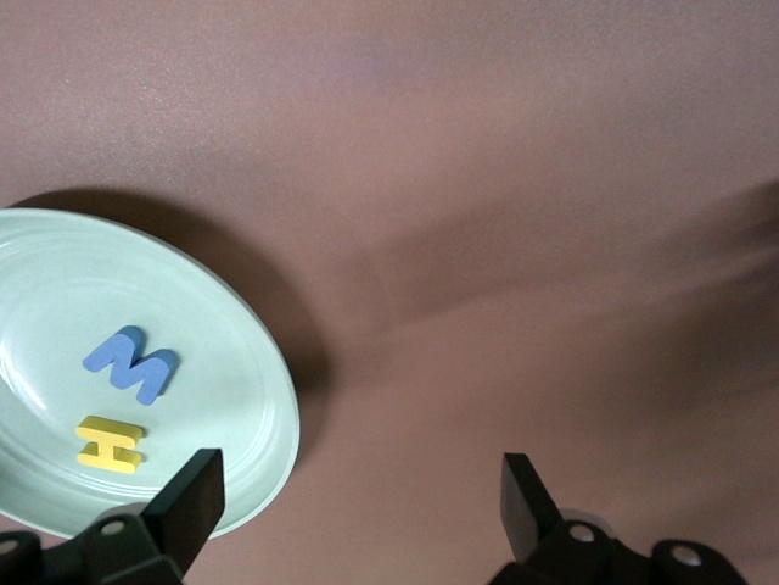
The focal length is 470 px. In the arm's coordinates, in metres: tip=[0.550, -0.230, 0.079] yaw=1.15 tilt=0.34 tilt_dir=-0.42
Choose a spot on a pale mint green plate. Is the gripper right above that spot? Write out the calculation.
Pale mint green plate: pixel (82, 277)
Spot straight below the gripper: (372, 350)
Gap right in the image ≈ -0.135 m
Gap up in the image ≈ 0.046 m
Image right, in the arm's axes = (cos(yaw), sin(yaw)) = (cos(1.15), sin(1.15)) = (0.408, 0.913)
Image up, in the arm's axes = (-sin(yaw), cos(yaw)) = (-0.913, 0.408)
Move = gap right × image right + gap up × image up = -0.135 × (0.408, 0.913) + 0.046 × (-0.913, 0.408) = (-0.097, -0.104) m
Goal = tip + move = (0.550, -0.230) + (-0.097, -0.104) = (0.453, -0.334) m
Distance to move = √((-0.097)² + (-0.104)²) = 0.142 m
Lined up (within 0.02 m)? 0.142 ≥ 0.02, so no
